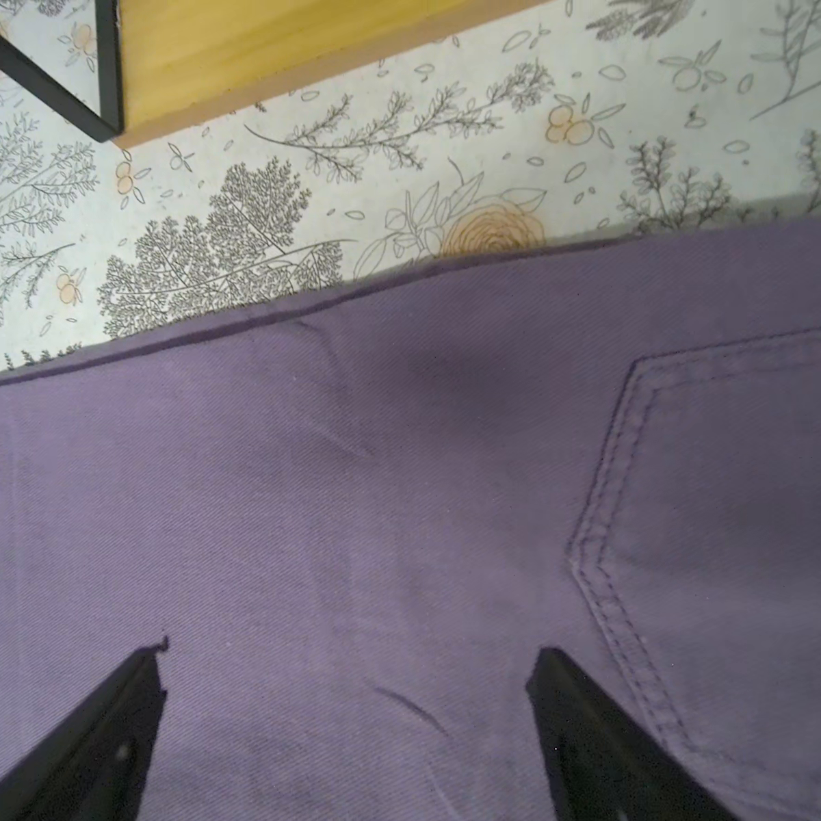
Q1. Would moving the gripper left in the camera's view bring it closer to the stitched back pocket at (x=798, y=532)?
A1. No

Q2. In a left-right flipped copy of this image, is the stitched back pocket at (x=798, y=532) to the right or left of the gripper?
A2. Left

